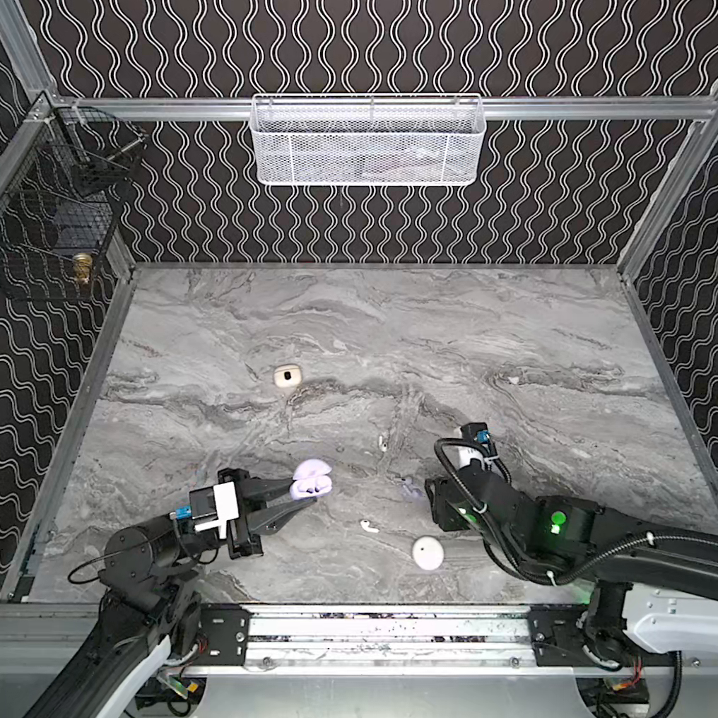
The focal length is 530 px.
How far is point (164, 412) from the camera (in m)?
0.996
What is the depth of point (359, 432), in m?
0.968
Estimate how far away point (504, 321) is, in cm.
113.9
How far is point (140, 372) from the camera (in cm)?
104.8
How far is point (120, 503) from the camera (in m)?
0.887
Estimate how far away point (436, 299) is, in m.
1.171
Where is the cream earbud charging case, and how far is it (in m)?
(285, 377), 1.017 m
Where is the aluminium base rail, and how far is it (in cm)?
(553, 652), 74.1 cm
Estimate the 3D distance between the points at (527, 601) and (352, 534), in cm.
28.1
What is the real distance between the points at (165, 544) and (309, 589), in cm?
31.8
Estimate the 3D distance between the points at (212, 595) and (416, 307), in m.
0.672
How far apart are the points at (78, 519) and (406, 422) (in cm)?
58.3
